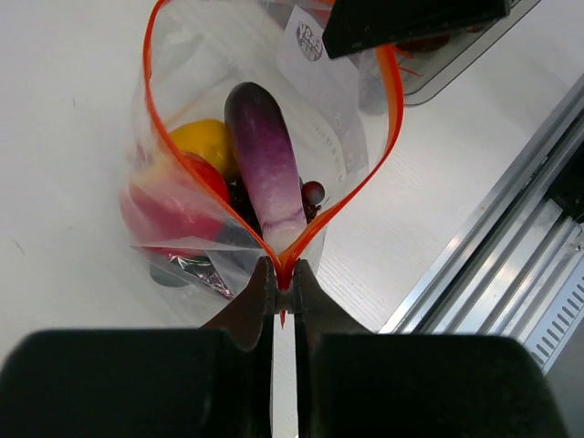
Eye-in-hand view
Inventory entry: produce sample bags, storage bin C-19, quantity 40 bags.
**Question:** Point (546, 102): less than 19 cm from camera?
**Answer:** no

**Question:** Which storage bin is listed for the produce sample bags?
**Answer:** Bin C-19

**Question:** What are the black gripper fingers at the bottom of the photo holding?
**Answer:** They are pinching the orange rim of a clear plastic bag.

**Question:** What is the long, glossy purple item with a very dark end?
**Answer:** An eggplant

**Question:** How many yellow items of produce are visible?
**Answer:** There is one yellow item.

